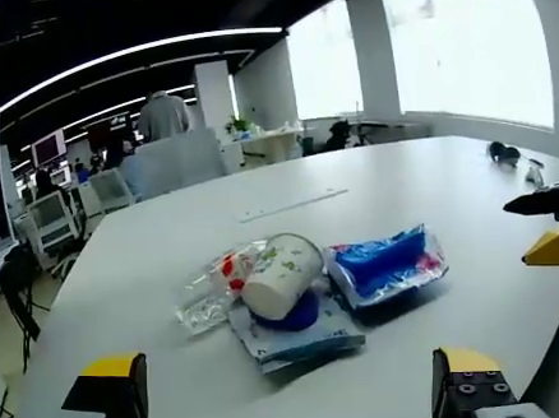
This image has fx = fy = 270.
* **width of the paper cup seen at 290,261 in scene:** 56 millimetres
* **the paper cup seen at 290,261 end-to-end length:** 97 millimetres
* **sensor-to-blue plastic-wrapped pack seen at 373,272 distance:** 285 millimetres
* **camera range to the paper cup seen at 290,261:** 274 millimetres
